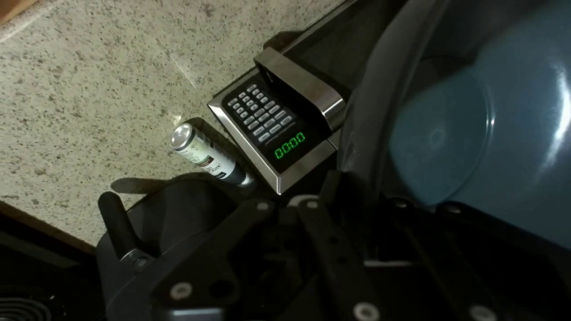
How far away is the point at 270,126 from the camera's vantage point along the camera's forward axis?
1.484 feet

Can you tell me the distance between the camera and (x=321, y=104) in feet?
1.294

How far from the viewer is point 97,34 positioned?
1.458ft

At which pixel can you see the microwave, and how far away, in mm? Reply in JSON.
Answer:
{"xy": [303, 84], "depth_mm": 421}

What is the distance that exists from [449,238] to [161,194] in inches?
22.75

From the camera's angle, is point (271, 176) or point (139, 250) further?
point (139, 250)

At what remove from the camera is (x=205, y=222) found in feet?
1.865

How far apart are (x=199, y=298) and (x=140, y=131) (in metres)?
0.522

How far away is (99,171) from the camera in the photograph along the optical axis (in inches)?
21.57

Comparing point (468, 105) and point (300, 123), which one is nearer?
point (468, 105)

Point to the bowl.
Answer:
(512,147)

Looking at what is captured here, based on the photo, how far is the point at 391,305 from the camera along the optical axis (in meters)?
0.080

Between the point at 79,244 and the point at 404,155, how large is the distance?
0.619 m

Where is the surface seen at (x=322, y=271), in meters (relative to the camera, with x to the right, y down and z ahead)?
(0.009, 0.030, 0.089)

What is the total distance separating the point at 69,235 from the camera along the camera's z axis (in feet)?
1.909

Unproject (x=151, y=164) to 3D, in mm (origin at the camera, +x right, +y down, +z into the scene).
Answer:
(-245, 6, 591)

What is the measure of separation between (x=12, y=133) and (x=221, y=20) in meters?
0.338

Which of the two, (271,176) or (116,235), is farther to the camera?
(116,235)

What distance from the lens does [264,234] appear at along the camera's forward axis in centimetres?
10.9
